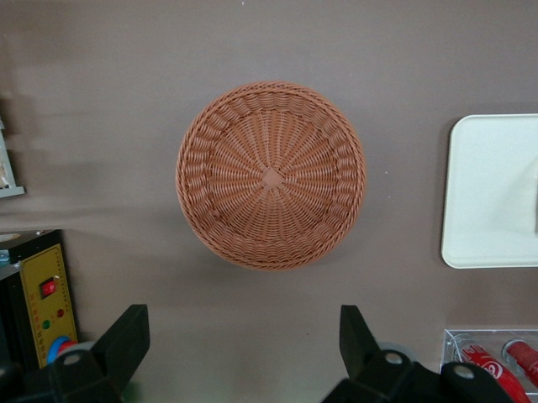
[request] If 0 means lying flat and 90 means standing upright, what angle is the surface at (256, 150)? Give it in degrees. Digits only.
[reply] 1
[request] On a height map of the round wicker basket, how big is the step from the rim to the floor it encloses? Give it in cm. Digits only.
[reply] 4.4
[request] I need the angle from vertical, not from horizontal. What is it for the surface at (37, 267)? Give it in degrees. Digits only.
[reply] 0
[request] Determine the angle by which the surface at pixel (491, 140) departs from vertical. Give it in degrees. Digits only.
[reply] 89
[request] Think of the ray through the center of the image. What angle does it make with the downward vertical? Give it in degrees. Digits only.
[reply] 10
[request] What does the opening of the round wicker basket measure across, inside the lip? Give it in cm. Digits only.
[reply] 27.5
